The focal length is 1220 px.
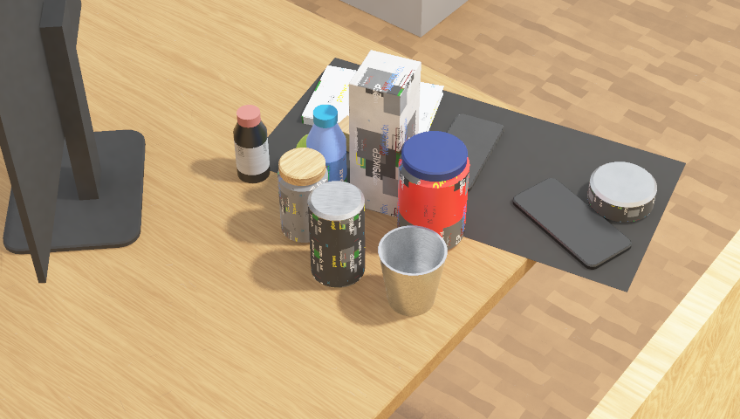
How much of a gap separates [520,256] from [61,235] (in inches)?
22.52

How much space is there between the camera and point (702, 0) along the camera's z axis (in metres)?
3.16

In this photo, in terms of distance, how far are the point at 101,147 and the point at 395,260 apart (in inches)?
18.08

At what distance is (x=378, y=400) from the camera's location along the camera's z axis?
1.35 m

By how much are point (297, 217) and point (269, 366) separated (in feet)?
0.65

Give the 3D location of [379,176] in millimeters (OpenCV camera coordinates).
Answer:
(11, -41, 1519)

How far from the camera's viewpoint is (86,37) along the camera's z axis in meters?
1.84

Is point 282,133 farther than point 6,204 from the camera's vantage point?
Yes

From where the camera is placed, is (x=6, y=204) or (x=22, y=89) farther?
(x=6, y=204)

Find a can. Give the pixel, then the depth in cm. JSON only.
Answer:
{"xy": [337, 234], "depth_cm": 140.1}

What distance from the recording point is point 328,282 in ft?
4.79

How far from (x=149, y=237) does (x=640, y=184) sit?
2.048ft

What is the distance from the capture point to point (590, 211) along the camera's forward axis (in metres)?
1.55

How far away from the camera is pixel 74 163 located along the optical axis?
1.52m

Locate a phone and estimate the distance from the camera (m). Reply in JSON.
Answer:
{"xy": [572, 223], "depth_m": 1.537}

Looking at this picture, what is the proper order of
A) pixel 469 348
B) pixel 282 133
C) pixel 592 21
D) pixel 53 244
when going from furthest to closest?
1. pixel 592 21
2. pixel 469 348
3. pixel 282 133
4. pixel 53 244

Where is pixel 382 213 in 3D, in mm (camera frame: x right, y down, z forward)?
(16, 5, 1561)

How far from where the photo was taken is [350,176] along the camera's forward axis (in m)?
1.54

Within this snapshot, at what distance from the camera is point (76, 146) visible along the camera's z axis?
1503 mm
